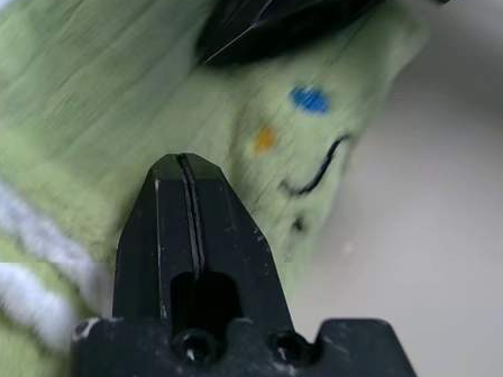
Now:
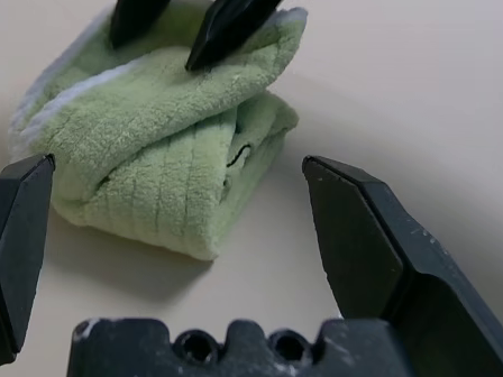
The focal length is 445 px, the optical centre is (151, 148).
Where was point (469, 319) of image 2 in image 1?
on the gripper
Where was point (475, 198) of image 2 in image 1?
out of view
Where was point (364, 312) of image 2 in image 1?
on the gripper
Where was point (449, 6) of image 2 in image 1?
out of view
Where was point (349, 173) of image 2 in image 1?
on the gripper
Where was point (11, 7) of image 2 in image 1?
out of view
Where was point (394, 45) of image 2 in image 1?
out of view
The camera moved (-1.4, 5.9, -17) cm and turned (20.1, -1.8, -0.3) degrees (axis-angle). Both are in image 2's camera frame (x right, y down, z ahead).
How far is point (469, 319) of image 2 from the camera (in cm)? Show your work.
Same point in image 1: it moves with the camera, so can't triangulate
Depth ≈ 6.7 cm
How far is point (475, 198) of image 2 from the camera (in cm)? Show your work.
Same point in image 1: out of view, so can't triangulate
Depth ≈ 27.3 cm
